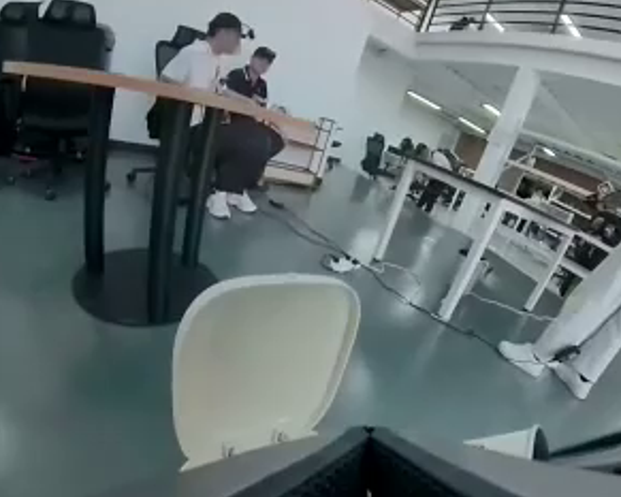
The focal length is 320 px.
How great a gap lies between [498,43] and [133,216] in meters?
4.366

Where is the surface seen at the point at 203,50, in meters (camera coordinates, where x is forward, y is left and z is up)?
(1.833, 0.677, 1.216)

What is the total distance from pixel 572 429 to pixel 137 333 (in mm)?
1780

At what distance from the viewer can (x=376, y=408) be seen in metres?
0.960

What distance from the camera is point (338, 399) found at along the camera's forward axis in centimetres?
96.3

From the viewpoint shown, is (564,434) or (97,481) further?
(564,434)

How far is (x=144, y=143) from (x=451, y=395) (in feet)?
10.807

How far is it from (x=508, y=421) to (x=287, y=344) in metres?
1.195

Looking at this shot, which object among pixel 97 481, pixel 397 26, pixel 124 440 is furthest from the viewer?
pixel 397 26

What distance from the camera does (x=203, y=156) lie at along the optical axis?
125.7 cm

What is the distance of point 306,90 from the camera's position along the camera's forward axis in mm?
3257

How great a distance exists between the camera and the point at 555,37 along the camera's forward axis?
2.625m

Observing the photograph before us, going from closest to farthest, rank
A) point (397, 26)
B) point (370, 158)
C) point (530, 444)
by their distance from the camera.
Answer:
1. point (530, 444)
2. point (397, 26)
3. point (370, 158)

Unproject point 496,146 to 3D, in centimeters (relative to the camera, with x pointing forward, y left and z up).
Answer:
(342.7, -219.1, 128.6)

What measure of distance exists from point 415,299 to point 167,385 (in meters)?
1.369

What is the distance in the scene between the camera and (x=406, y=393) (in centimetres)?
105.4

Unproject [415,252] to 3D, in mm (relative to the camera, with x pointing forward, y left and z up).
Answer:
(2549, -853, -28)

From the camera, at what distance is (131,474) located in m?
0.593

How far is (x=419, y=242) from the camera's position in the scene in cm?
288.4

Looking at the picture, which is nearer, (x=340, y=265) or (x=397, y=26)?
(x=340, y=265)

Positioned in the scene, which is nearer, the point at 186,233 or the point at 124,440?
the point at 124,440

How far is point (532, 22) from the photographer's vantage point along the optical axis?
10.468 feet

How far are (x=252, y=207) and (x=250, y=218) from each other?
132 mm
